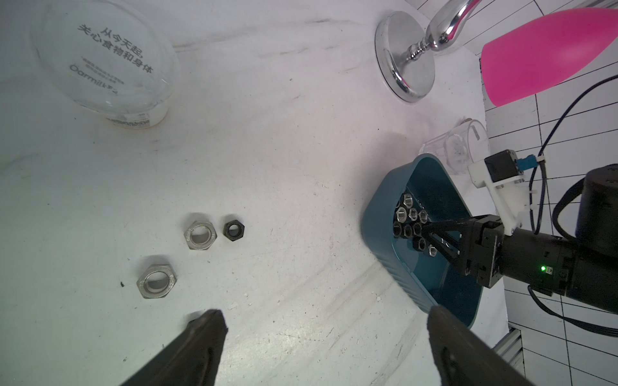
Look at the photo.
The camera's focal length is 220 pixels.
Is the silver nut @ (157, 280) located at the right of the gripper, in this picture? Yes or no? no
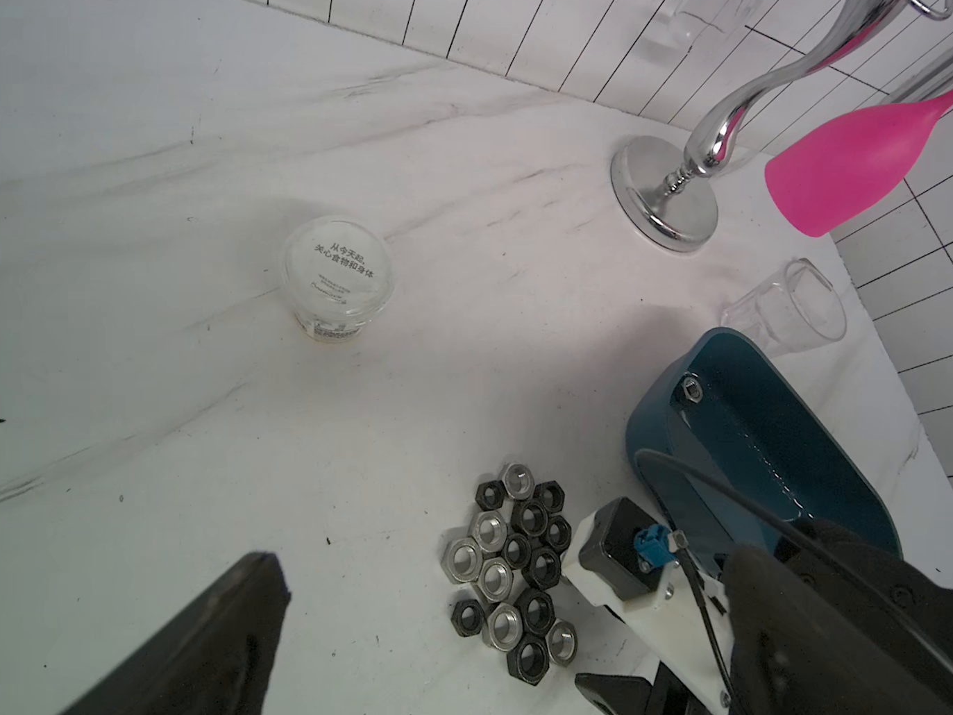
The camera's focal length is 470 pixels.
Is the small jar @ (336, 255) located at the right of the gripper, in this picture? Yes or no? no
